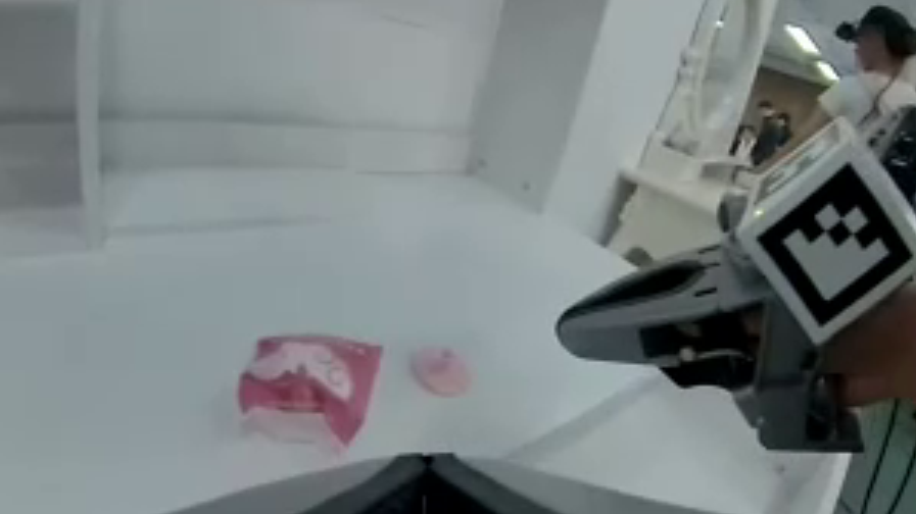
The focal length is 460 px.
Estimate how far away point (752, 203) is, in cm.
20.0
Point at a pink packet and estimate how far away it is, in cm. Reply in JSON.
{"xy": [307, 387], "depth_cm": 29.1}
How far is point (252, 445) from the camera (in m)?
0.274
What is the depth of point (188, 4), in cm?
57.7
